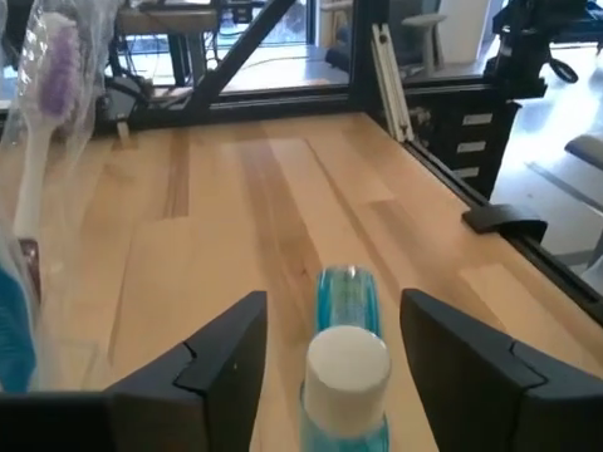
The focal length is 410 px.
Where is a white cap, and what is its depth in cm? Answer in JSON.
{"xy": [347, 371], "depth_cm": 10.7}
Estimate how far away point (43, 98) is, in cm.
11.3
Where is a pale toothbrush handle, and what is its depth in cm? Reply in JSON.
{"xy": [29, 202], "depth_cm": 12.2}
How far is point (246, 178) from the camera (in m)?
0.395
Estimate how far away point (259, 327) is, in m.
0.090
